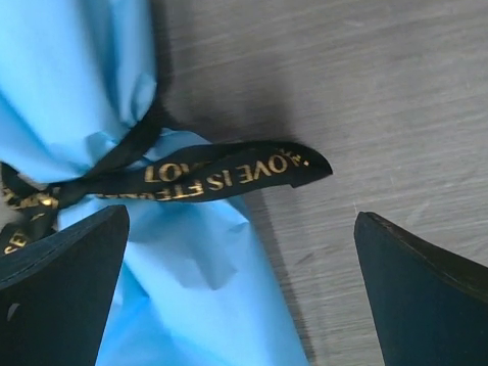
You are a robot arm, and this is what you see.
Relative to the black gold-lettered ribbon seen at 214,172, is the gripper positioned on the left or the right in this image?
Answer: right
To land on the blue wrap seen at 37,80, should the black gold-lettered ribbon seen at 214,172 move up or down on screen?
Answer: up
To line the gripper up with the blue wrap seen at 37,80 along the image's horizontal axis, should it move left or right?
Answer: left
